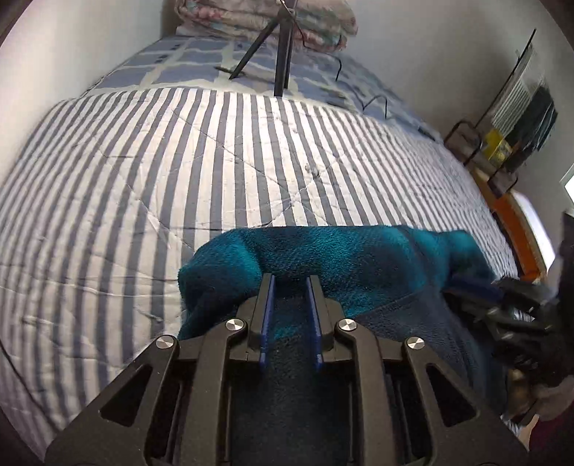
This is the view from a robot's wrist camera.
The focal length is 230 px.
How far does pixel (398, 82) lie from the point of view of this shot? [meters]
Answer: The camera is 1.285 m from pixel (398, 82).
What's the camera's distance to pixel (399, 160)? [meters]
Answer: The camera is 0.348 m from pixel (399, 160).
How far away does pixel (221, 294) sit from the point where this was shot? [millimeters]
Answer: About 104 mm.
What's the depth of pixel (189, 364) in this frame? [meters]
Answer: 0.063 m.
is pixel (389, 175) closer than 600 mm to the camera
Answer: Yes.
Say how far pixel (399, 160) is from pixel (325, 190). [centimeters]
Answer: Somewhere around 20.7 cm.
